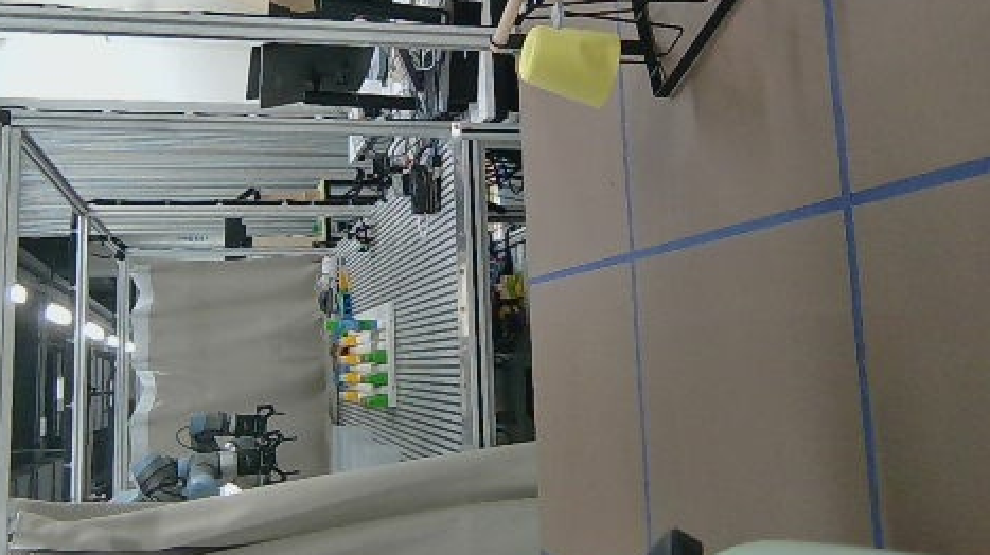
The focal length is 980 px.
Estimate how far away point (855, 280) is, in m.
0.72
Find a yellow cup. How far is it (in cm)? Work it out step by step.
Pixel: (567, 60)
Edge pixels: (521, 50), (616, 73)
Size in the image = √((616 - 521)² + (73 - 50)²) = 98 px
Real size ≈ 9.5 cm
Distance from the camera = focal length · real size / size in the image = 980 · 9.5 / 98 = 95.0 cm
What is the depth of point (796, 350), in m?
0.80
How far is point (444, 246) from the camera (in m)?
2.25
